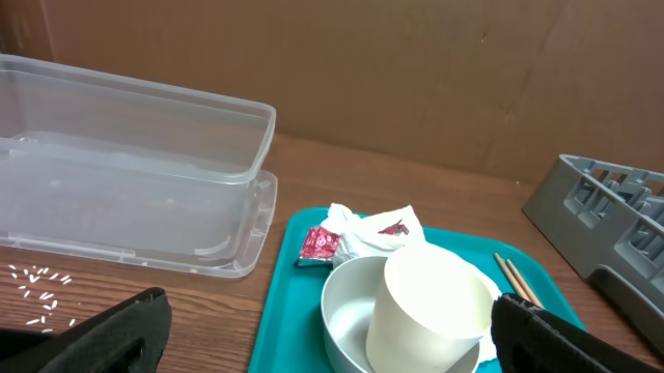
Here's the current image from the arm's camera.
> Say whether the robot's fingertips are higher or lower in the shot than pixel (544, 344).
In the shot, the robot's fingertips appear higher than pixel (544, 344).
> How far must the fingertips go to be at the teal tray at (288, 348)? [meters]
That's about 0.189 meters.
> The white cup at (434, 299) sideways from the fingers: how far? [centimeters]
My estimate is 6.4 centimeters right.
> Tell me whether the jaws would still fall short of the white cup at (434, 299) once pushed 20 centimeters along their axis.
Nope
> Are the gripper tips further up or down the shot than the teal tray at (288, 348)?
The gripper tips are further up in the shot.
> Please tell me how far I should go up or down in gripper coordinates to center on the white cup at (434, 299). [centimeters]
You'd move 8.3 centimeters down.
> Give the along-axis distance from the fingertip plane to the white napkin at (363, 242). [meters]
0.206 meters along the approach axis.
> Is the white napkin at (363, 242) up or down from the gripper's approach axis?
Move down.
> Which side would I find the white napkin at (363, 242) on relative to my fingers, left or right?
Looks like right.
